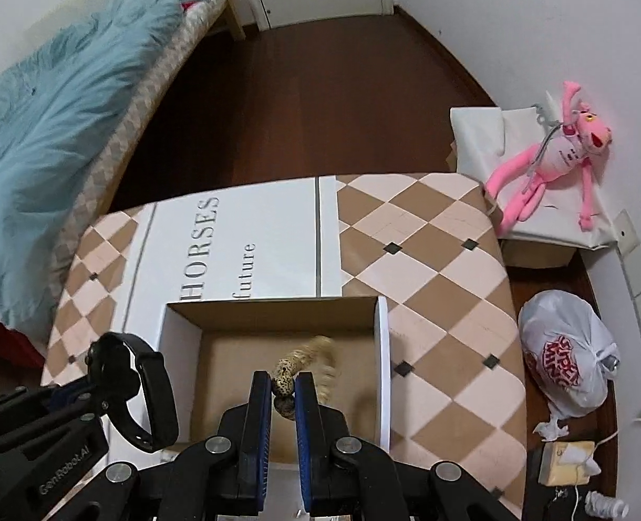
Measured in 3D, the distance from the table at [432, 277] to the teal duvet at [38, 162] is 61 centimeters.
Of the box at [274, 309] and the table at [432, 277], the more remote from the camera is the table.
The distance from the camera to the teal duvet at [38, 162] is 38 centimeters.
Taking depth into account, the spot at [216, 78] and the box at [274, 309] are 172 centimeters apart.
Comparing how far the spot at [216, 78] and the spot at [25, 404] are from the camera, the nearer is the spot at [25, 404].
In this image, the depth of the spot at [402, 91] is roughly 121 centimeters.
The distance from the camera to the spot at [240, 58] is 161 centimeters.
The Euclidean distance from the spot at [257, 464] to the spot at [480, 479] measures 24 centimeters.
